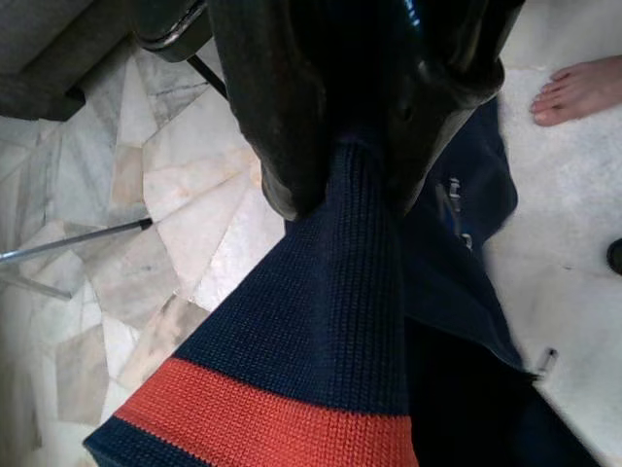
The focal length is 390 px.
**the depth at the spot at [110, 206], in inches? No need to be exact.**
43 in

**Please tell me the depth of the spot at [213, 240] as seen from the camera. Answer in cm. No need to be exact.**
91 cm

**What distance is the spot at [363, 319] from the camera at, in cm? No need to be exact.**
6 cm

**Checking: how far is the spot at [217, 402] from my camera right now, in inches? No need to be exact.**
3 in

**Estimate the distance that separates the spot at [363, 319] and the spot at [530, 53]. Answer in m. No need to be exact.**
0.77 m

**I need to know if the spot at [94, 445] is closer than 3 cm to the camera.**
no

